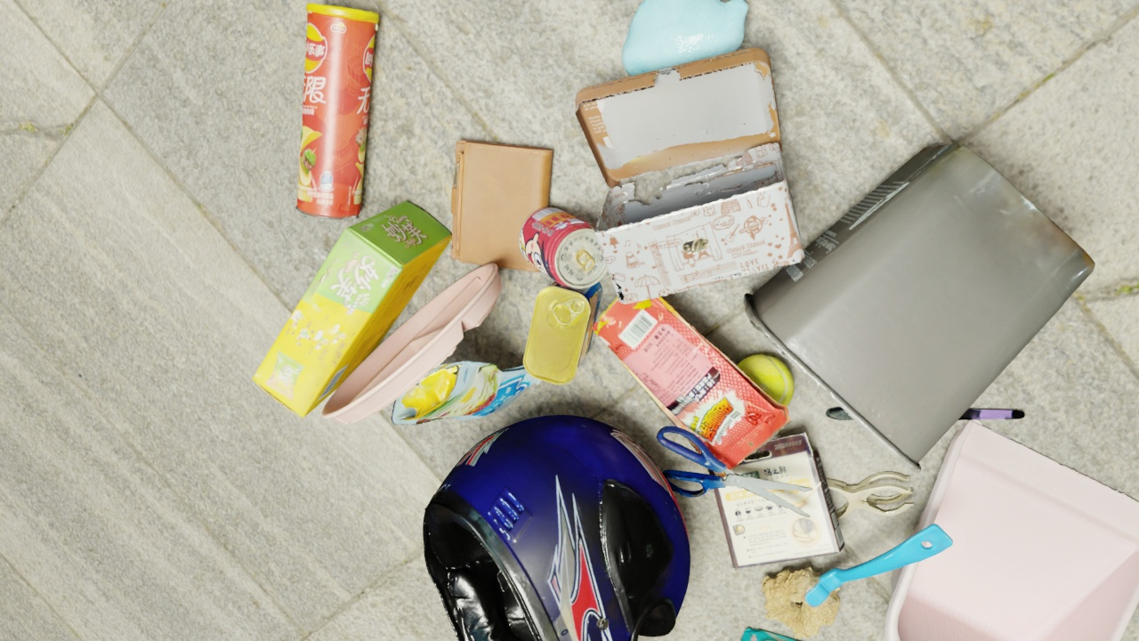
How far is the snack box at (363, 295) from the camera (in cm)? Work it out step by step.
Edges: (418, 205), (281, 403)
Physical size across the line of sight ≈ 25.6 cm
Size in the image = √((418 - 281)² + (403 - 205)²) = 241 px
Focal length ≈ 820 px
Depth = focal length × physical size / size in the image = 820 × 25.6 / 241 = 87.1 cm
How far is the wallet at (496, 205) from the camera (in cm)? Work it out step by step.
Edges: (502, 144), (502, 268)
Physical size across the line of sight ≈ 13.1 cm
Size in the image = 268 - 144 = 124 px
Depth = focal length × physical size / size in the image = 820 × 13.1 / 124 = 86.6 cm
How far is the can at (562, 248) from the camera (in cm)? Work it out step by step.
Edges: (525, 220), (603, 276)
Physical size across the line of sight ≈ 9.6 cm
Size in the image = √((603 - 525)² + (276 - 220)²) = 96 px
Depth = focal length × physical size / size in the image = 820 × 9.6 / 96 = 82.0 cm
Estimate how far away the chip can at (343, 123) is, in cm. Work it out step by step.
Edges: (344, 6), (329, 218)
Physical size across the line of sight ≈ 22.4 cm
Size in the image = √((344 - 329)² + (218 - 6)²) = 213 px
Depth = focal length × physical size / size in the image = 820 × 22.4 / 213 = 86.2 cm
